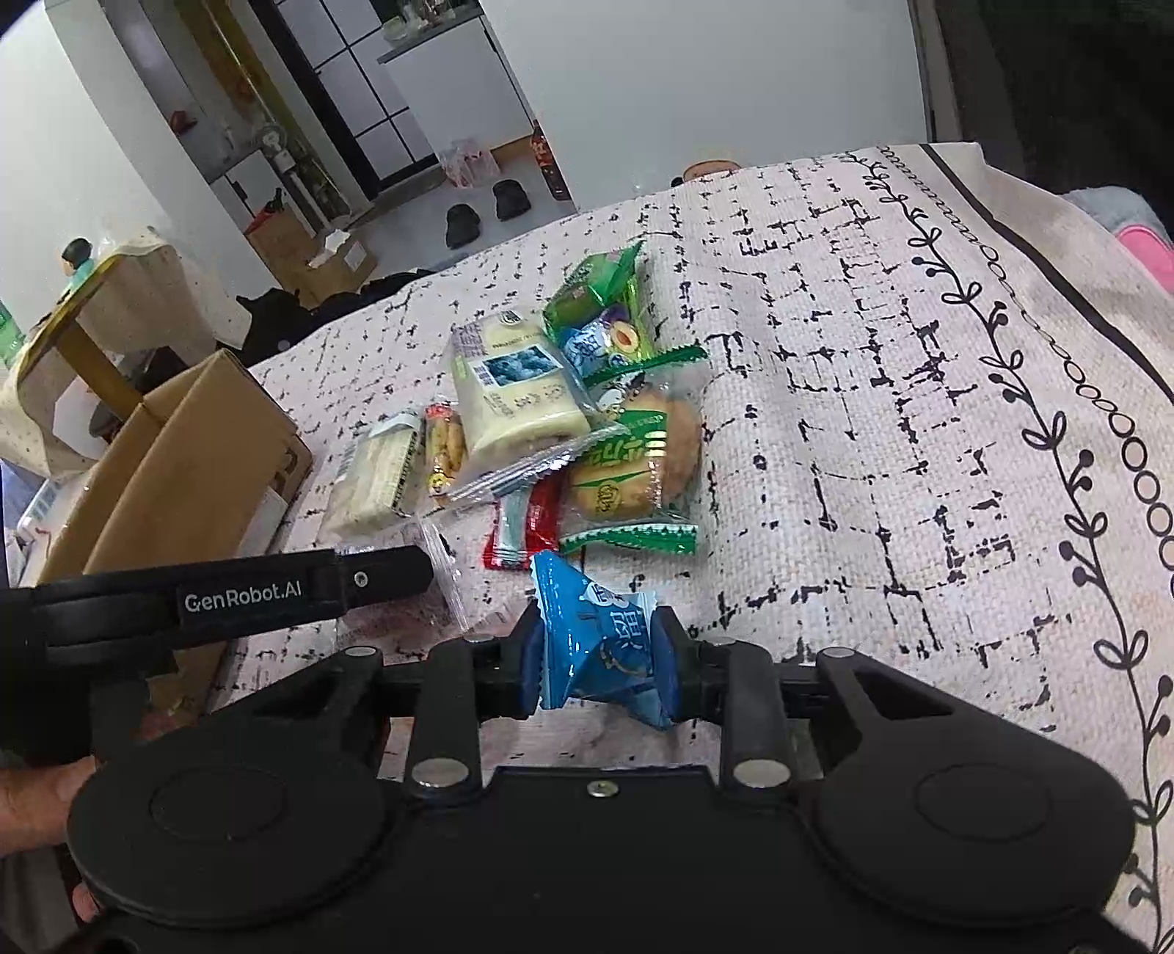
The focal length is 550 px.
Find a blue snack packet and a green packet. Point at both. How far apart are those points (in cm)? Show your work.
Blue snack packet: pixel (596, 654), depth: about 12.1 cm
Green packet: pixel (596, 282), depth: about 23.7 cm
Difference across the image: about 13.0 cm
Depth difference = 23.7 - 12.1 = 11.6 cm
Total distance = sqrt(difference across the image^2 + depth difference^2) = sqrt(13.0^2 + 11.6^2) = 17.4 cm
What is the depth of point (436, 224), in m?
1.943
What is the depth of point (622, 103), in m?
1.019
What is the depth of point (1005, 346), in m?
0.162
